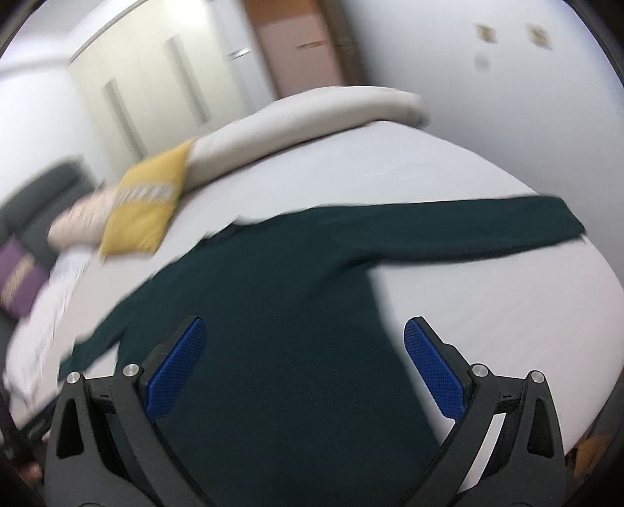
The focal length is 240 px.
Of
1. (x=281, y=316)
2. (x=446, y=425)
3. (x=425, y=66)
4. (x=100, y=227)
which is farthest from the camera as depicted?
(x=425, y=66)

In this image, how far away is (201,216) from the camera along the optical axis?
648 mm

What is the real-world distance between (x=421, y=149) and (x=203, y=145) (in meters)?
0.76

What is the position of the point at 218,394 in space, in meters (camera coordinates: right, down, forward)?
(-0.094, 0.147, 0.218)

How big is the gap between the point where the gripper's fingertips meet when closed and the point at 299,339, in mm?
136

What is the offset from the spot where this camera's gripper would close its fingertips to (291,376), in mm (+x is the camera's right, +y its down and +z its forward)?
(-15, 82, 91)

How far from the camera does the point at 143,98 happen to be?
1559 millimetres

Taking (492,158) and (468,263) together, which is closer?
(468,263)

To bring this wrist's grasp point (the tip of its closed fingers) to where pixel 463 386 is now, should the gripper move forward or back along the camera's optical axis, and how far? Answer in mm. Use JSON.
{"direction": "back", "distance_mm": 70}

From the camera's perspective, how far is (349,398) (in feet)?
0.62

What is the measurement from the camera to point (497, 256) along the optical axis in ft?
0.81

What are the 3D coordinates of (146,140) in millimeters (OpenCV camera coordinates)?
(-1593, -1155, 1825)

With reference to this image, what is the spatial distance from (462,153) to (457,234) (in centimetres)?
34.8

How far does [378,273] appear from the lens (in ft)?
0.98

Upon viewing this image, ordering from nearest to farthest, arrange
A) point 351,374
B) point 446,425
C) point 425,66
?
point 446,425, point 351,374, point 425,66

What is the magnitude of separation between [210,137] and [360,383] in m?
0.97

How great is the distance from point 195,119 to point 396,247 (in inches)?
92.02

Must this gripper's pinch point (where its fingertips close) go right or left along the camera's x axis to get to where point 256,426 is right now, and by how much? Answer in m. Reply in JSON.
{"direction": "left", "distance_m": 0.047}

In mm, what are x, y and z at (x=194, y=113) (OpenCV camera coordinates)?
(-1063, -1351, 1827)

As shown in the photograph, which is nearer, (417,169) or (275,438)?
(275,438)

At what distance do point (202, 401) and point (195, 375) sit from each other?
38 millimetres

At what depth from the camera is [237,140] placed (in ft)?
2.63

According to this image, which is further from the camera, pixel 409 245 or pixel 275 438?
pixel 409 245

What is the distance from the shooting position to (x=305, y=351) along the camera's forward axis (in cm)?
24.0

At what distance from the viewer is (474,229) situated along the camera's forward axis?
28.4 cm

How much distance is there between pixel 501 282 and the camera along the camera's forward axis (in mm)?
215

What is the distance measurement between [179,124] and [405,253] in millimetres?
2404
